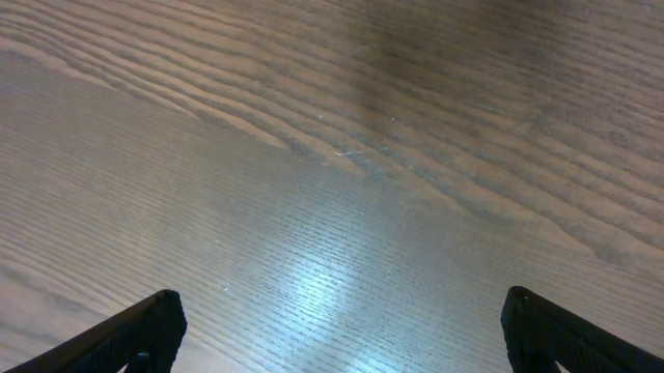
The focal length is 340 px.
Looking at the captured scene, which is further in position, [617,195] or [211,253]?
[211,253]

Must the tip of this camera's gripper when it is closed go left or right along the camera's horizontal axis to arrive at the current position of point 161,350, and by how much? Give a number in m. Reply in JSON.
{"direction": "left", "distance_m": 0.043}

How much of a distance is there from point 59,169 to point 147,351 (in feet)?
0.943

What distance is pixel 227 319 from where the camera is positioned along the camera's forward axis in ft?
0.891

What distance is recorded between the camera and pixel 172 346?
9.1 cm

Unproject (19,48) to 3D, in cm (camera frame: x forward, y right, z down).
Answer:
(28.3, -26.7, -11.8)

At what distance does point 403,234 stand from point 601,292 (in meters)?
0.136

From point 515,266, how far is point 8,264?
429 millimetres

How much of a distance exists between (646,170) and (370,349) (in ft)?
0.727

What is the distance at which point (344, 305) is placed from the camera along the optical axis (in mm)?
254

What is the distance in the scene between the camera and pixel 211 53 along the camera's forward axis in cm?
25.4

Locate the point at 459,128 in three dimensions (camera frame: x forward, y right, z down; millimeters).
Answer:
(229, 85, -40)

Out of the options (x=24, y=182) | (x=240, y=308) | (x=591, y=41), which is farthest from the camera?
(x=24, y=182)

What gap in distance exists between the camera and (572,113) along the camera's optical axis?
21.7 cm

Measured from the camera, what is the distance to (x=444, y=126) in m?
0.231

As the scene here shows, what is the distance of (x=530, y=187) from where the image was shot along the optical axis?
0.225m

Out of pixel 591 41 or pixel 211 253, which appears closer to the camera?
pixel 591 41

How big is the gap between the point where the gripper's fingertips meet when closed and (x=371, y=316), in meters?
0.171

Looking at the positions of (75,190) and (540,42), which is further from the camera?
(75,190)

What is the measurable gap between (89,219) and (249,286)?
0.501 ft

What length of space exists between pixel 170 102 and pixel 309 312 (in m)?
0.197

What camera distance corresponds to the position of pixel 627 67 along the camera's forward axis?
21.0cm

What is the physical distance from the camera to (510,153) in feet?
0.739

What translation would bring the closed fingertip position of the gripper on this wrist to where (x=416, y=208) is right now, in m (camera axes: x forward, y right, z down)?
(0.144, 0.059, -0.019)

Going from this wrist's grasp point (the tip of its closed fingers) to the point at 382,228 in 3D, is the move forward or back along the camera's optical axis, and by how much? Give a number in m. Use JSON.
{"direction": "forward", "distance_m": 0.149}

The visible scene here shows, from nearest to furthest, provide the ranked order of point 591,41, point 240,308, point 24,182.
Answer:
point 591,41
point 240,308
point 24,182

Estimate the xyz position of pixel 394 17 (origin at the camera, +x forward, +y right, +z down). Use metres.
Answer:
(0.230, 0.041, -0.117)
